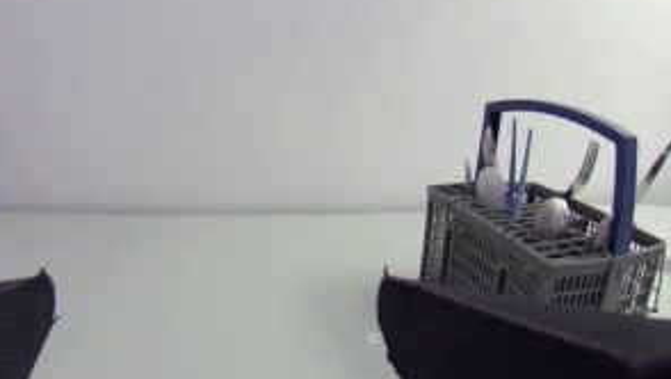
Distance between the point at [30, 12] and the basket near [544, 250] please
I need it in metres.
About 0.748 m.
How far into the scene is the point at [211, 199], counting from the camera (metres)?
About 0.796 m.
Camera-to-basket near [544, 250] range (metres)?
About 0.380 m.
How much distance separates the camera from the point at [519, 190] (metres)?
About 0.464 m.
